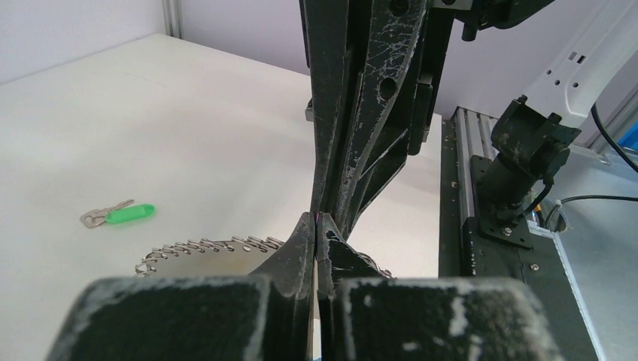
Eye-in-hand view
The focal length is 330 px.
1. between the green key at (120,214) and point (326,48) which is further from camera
The green key at (120,214)
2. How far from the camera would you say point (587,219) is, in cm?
50.0 centimeters
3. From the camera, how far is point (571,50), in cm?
36.8 centimeters
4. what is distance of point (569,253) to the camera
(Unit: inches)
17.0 inches
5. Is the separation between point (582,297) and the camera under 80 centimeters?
Yes
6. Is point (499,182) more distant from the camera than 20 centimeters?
Yes
